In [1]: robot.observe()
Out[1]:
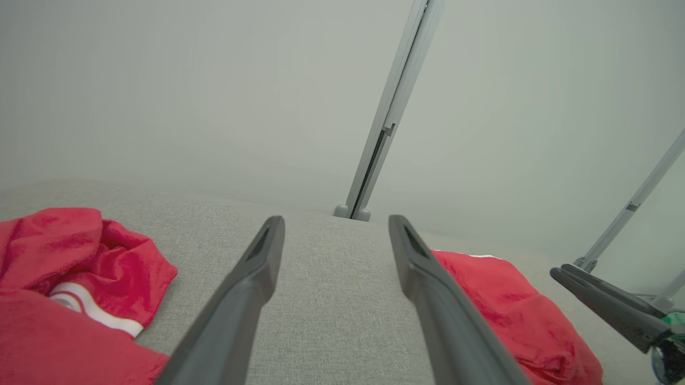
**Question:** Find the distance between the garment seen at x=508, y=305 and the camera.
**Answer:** That's 270 mm.

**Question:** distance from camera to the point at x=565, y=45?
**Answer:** It's 657 mm away.

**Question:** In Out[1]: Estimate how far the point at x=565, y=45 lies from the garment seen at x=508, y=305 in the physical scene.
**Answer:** Straight line: 773 mm.

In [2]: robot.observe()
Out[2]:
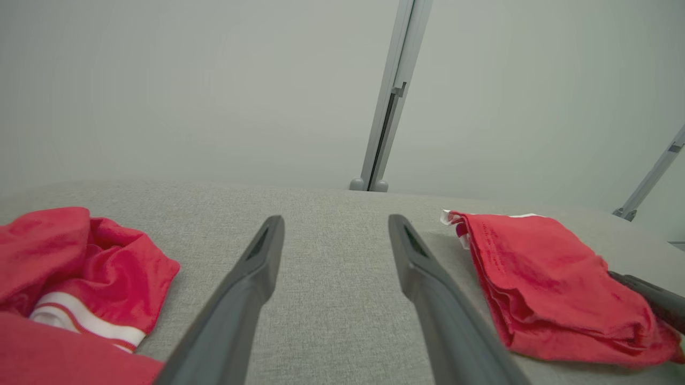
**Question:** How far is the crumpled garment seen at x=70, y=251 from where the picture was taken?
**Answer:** I'd estimate 157 mm.

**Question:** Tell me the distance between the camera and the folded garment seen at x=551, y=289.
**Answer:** The depth is 211 mm.

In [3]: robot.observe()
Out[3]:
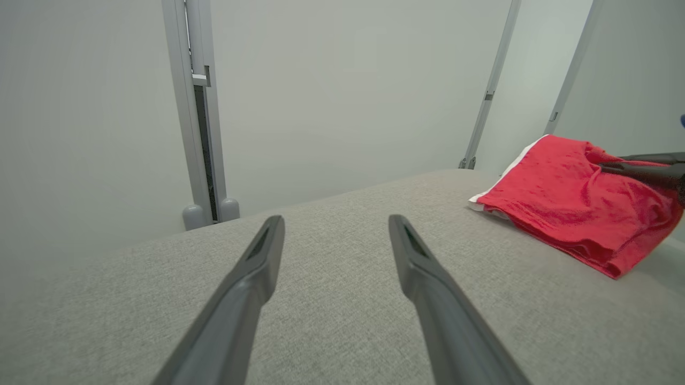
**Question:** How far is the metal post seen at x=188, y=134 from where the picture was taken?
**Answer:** It's roughly 480 mm from the lens.

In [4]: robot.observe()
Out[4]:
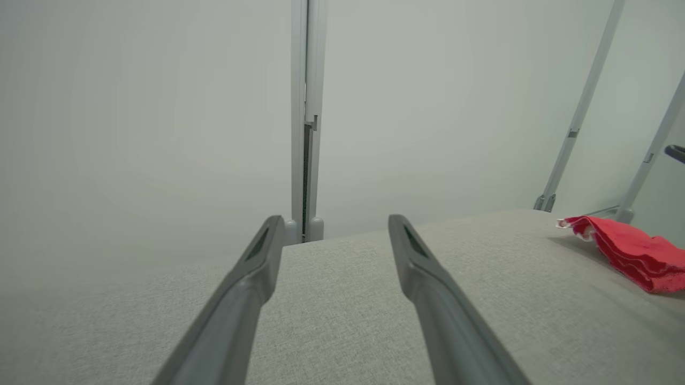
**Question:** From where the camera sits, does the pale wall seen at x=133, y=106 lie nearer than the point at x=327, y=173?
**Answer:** yep

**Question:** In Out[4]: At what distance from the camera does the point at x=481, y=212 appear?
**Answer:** It's about 971 mm away.

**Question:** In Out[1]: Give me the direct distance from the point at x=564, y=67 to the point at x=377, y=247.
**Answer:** Estimated: 767 mm.

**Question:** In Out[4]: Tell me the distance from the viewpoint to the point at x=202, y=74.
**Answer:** Close to 475 mm.

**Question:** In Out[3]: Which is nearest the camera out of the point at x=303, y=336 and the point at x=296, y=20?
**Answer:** It looks like the point at x=303, y=336 is nearer.

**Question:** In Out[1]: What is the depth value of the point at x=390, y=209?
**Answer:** The depth is 817 mm.

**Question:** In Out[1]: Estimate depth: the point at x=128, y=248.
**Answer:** It's 226 mm away.

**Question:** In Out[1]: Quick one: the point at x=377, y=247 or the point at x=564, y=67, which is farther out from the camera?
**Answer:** It would be the point at x=564, y=67.

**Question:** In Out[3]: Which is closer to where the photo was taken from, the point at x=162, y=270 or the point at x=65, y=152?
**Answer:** It looks like the point at x=162, y=270 is nearer.

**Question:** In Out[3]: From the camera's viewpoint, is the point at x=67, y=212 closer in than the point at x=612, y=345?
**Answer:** nope

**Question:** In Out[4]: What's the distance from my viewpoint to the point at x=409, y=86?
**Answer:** The point at x=409, y=86 sits about 654 mm away.

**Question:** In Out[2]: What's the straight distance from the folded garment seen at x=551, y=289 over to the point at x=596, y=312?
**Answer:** My estimate is 34 mm.

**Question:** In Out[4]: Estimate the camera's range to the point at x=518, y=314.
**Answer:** Roughly 263 mm.

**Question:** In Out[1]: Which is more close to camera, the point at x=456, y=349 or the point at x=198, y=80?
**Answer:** Going with the point at x=456, y=349.

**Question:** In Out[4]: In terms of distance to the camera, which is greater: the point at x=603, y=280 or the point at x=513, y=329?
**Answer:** I'd go with the point at x=603, y=280.

